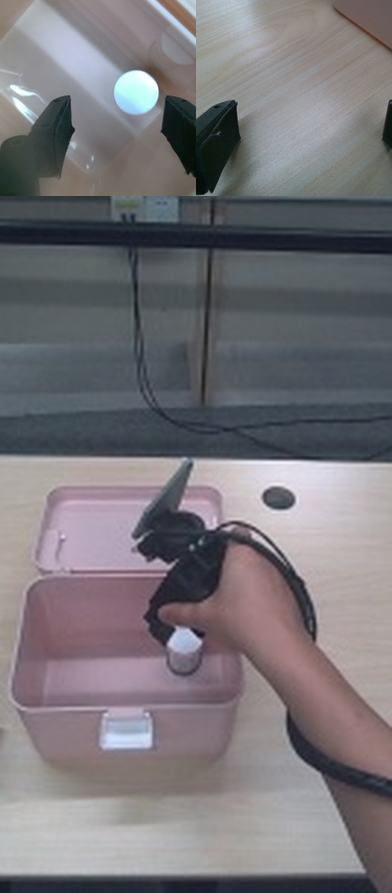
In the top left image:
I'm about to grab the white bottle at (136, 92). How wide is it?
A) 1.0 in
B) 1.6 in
B) 1.6 in
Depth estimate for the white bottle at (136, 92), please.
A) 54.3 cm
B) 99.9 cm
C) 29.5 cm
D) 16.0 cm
D) 16.0 cm
